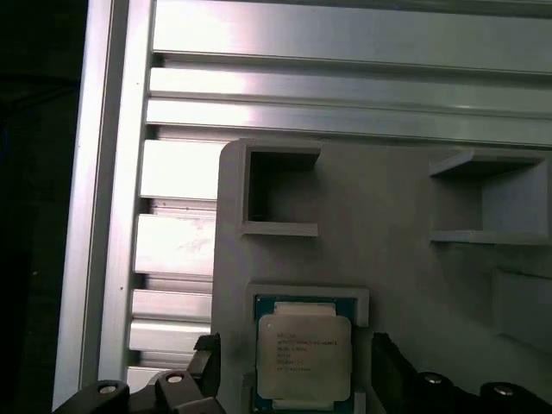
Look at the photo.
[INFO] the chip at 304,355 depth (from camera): 15.4 cm
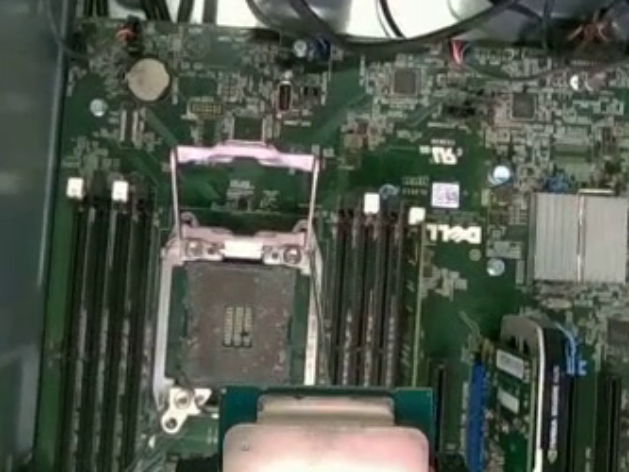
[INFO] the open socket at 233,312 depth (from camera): 35.4 cm
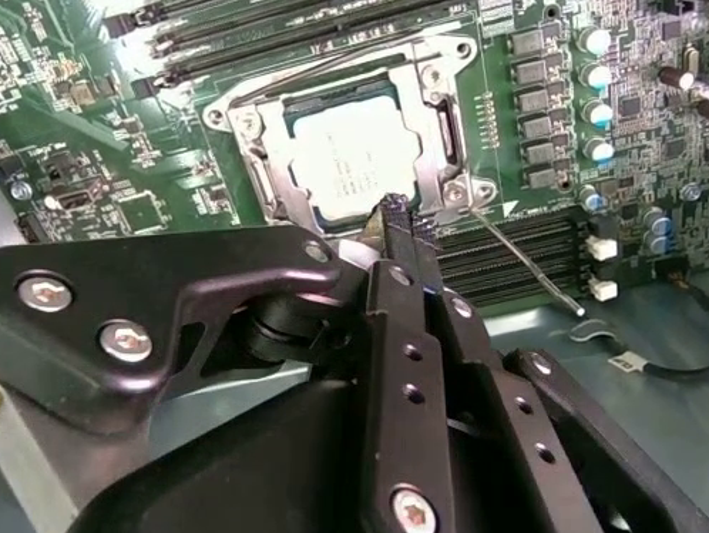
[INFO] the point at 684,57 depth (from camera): 20.3 cm
